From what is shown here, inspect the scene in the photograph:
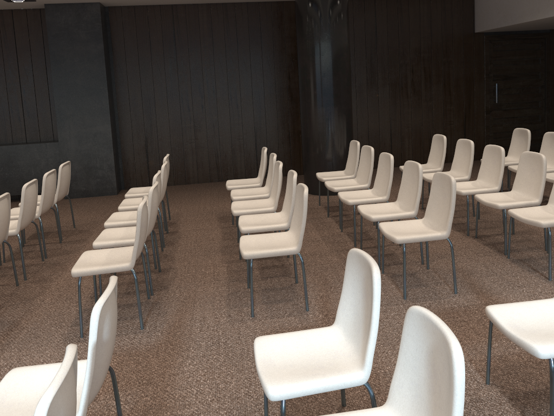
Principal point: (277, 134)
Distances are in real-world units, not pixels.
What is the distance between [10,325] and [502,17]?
8.21 meters

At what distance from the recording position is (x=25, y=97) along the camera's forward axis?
7.95 meters

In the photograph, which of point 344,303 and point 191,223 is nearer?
point 344,303

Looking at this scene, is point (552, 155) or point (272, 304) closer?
point (272, 304)

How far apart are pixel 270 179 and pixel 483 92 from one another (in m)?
5.55

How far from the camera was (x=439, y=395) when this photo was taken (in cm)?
154

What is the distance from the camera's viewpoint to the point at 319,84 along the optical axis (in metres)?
6.91

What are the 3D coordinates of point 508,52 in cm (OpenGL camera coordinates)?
(447, 158, -917)

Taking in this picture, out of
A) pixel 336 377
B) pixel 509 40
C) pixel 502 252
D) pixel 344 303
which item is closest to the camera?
pixel 336 377

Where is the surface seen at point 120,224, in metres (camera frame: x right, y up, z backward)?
(-1.48, -0.85, -4.49)

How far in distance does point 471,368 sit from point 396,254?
1.85 m

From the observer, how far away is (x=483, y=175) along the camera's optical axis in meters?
5.36

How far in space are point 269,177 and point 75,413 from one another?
4.22 meters

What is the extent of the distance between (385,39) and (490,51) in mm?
2145

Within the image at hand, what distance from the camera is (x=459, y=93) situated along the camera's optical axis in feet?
29.8

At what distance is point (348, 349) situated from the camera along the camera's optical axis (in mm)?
2185

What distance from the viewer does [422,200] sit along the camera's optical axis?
607 centimetres

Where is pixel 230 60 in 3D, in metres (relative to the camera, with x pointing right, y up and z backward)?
(-0.82, 1.31, -8.39)

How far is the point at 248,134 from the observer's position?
8563 mm

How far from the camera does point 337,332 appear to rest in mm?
2314

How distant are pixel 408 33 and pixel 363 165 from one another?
4.00 metres

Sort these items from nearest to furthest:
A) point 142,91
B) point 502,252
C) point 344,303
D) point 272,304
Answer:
point 344,303 < point 272,304 < point 502,252 < point 142,91

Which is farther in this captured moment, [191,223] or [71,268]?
[191,223]
